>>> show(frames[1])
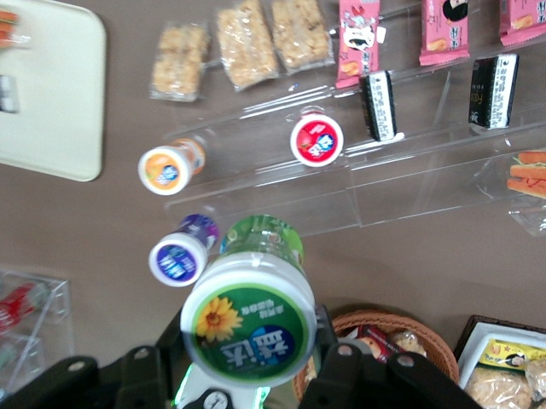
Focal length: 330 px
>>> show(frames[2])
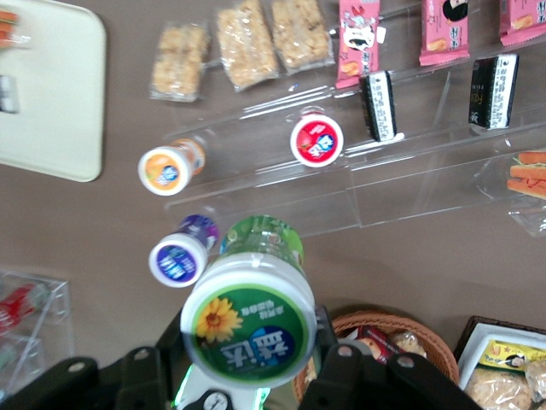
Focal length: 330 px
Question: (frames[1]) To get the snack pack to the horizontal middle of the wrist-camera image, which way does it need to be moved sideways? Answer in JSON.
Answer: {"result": "left"}

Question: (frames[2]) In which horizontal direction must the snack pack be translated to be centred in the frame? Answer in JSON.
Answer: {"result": "left"}

